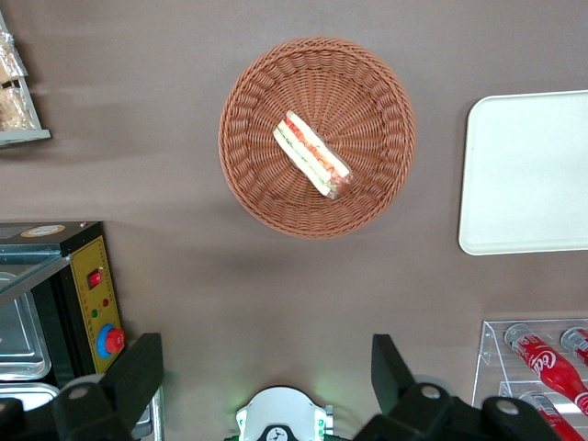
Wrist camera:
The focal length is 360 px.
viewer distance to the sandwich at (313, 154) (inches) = 19
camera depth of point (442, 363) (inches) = 28
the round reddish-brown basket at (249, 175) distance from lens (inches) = 23
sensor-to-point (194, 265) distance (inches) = 26
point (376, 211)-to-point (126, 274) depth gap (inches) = 4
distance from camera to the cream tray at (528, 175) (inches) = 23
